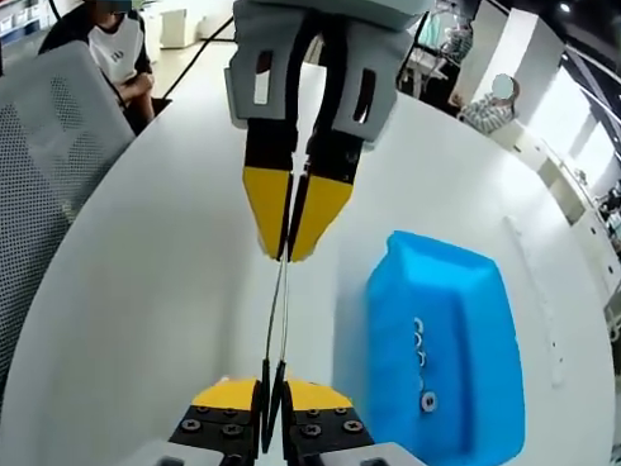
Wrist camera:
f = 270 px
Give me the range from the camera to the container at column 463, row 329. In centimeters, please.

20.5 cm

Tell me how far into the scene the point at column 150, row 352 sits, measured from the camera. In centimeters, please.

13.2 cm

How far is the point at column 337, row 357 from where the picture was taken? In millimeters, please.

167 mm

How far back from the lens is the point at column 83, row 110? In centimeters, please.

18.8 cm

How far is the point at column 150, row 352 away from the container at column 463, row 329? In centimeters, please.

25.2 cm

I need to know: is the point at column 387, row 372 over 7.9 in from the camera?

no

